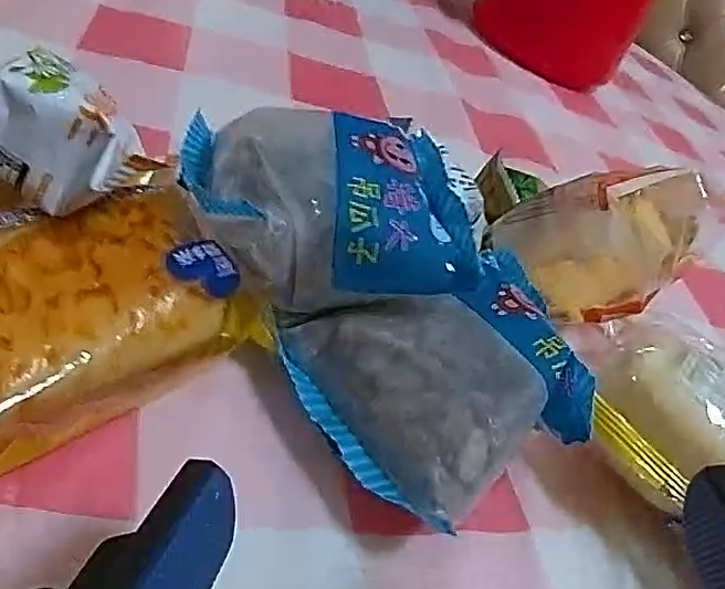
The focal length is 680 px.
depth from camera for pixel (504, 397)
Answer in inches. Roughly is fine.
Answer:
6
If I drew a straight line from pixel (392, 504) to pixel (240, 67), how long would it be (inches)? Roughly is fine.
Answer:
9
Looking at this photo, what's the depth of pixel (19, 102) (inches)? Roughly is fine.
Answer:
5
does pixel (581, 455) sit closer to the lens than pixel (392, 504) does
Answer yes or no.
Answer:
no
please estimate depth for pixel (240, 67)
Answer in inches. Roughly is fine.
Answer:
12
Looking at this photo, what's the depth of pixel (576, 149) (inches)? Roughly is fine.
Answer:
16
Tell me if pixel (624, 533) is beyond 20 inches from the camera. Answer yes or no.
Answer:
no
What's the straight distance from pixel (19, 102) over to pixel (624, 533) (inches)? Roughly is fine.
Answer:
8
